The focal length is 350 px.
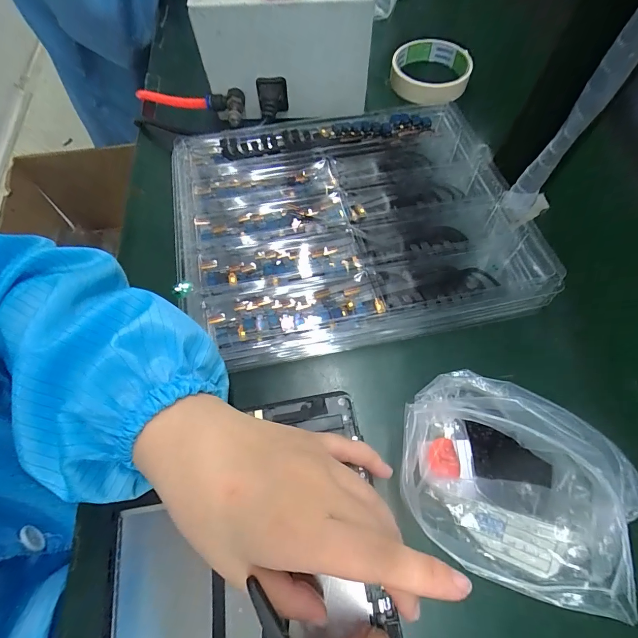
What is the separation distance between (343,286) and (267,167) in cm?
13.8

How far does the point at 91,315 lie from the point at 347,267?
0.557 feet

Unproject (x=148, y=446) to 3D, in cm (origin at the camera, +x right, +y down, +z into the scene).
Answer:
(-8.5, 6.4, 17.7)

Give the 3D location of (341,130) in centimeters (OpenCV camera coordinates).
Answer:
(2.1, -17.9, 33.8)

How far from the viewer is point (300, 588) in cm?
16.8

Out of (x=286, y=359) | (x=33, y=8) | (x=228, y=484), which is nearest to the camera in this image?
(x=228, y=484)

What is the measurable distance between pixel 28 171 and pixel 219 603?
29.91 inches

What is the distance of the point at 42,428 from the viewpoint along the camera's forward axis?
0.602 ft

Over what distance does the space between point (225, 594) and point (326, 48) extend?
44.8 cm

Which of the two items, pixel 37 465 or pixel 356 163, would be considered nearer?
pixel 37 465

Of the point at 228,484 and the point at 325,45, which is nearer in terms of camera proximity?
the point at 228,484

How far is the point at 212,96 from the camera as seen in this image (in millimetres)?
354

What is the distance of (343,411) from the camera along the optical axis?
22.8cm

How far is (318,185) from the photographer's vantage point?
1.013ft

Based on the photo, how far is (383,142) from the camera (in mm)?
332

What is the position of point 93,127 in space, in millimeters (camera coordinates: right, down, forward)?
(-500, -425, 785)

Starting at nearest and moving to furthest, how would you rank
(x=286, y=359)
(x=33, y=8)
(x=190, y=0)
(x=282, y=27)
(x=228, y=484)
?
(x=228, y=484), (x=286, y=359), (x=190, y=0), (x=282, y=27), (x=33, y=8)

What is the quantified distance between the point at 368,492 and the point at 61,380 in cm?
17.1

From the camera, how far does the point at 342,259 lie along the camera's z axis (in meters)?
0.278

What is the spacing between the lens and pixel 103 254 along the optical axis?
0.263 m

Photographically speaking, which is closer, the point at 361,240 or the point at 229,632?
the point at 229,632

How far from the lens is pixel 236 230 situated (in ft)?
0.975

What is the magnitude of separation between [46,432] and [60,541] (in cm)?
13.6
